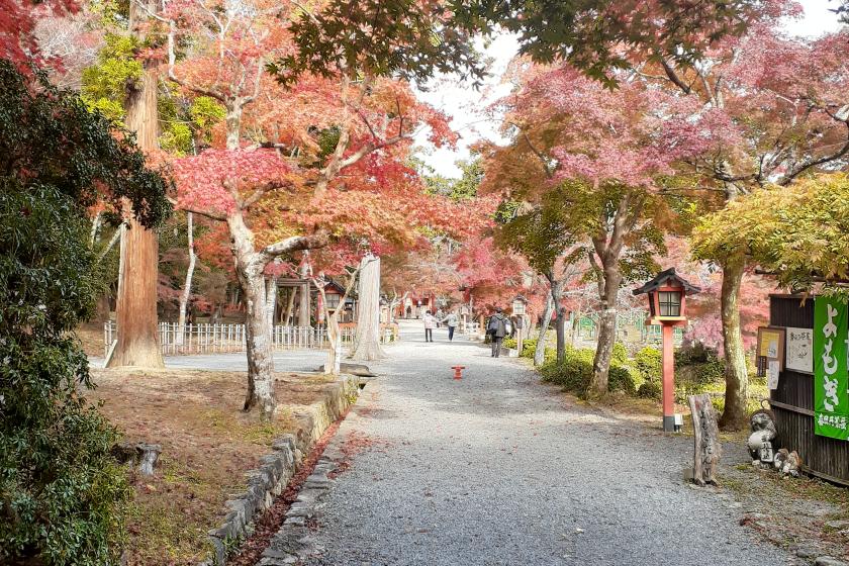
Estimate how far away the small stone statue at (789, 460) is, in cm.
732.8
